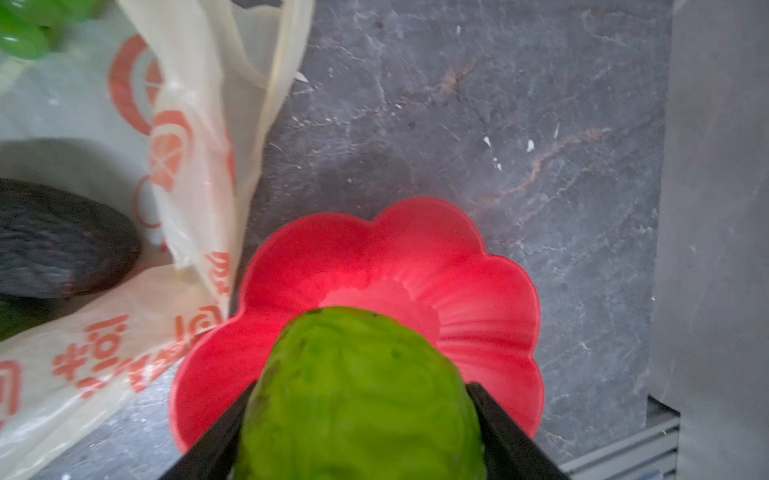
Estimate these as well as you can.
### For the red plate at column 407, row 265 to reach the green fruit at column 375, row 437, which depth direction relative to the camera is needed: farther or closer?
Closer.

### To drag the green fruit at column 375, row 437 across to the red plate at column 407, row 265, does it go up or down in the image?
Up.

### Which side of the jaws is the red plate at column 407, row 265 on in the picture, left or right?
Right.

